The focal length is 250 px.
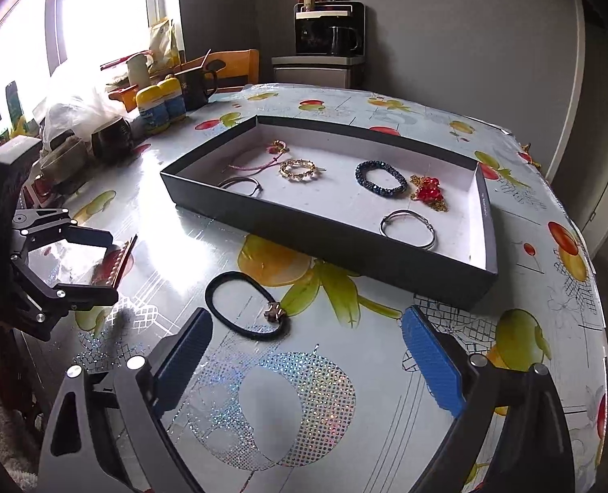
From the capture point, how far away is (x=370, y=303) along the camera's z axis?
0.509 feet

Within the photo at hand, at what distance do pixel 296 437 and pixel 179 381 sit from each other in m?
0.070

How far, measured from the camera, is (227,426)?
103 millimetres

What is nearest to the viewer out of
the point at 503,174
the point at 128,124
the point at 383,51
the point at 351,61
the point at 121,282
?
the point at 121,282

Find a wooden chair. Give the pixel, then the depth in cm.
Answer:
[231, 69], 70.1 cm

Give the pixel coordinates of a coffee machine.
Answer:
[328,28]

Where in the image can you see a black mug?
(197, 87)

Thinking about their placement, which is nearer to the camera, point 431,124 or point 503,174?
point 503,174

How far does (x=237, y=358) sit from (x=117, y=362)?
0.092 metres

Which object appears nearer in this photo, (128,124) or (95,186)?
(95,186)

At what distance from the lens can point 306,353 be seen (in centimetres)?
13.4

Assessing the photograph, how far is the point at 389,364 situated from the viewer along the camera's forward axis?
0.126 metres

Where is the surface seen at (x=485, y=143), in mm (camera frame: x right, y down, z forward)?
(349, -197, 357)

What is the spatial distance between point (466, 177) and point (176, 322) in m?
0.308

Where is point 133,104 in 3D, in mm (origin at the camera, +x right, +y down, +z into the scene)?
(-464, -382, 475)

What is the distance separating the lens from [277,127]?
0.307 metres

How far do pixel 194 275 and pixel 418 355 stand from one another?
15.9cm

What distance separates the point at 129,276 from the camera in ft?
0.575

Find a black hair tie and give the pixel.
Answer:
[247, 303]

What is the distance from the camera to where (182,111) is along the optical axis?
18.73 inches

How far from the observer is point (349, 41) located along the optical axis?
37.28 inches
